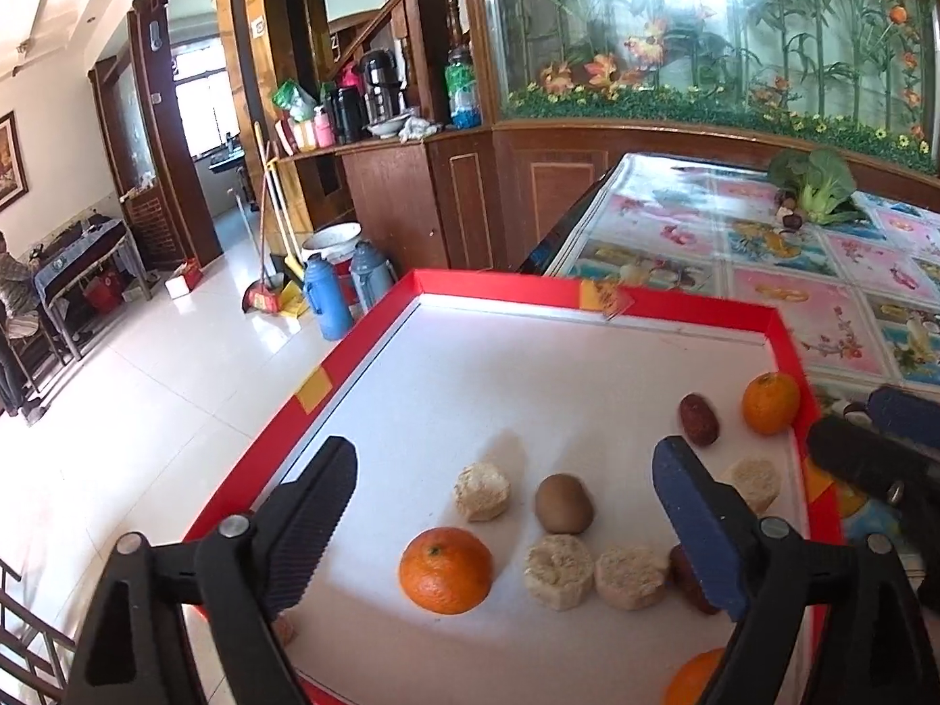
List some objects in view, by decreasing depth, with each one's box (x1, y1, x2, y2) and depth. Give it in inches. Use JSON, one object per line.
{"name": "red dustpan", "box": [242, 171, 285, 314], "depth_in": 72.1}
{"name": "white bucket", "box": [301, 222, 362, 265], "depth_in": 63.1}
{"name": "gray thermos", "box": [350, 240, 396, 313], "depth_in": 58.8}
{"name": "blue thermos", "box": [303, 255, 354, 341], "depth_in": 57.8}
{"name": "pink bottle", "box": [313, 107, 335, 149], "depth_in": 54.5}
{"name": "green leafy vegetable", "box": [768, 149, 864, 225], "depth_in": 14.9}
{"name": "dried red date", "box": [679, 393, 720, 447], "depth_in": 6.7}
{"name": "beige round cookie", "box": [453, 462, 511, 522], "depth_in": 6.1}
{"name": "beige round cookie", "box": [723, 458, 781, 516], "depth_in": 5.1}
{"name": "beige round cookie", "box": [524, 535, 595, 611], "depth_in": 4.8}
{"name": "dried red date", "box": [669, 545, 720, 615], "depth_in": 4.6}
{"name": "beige round cookie", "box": [595, 546, 668, 610], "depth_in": 4.5}

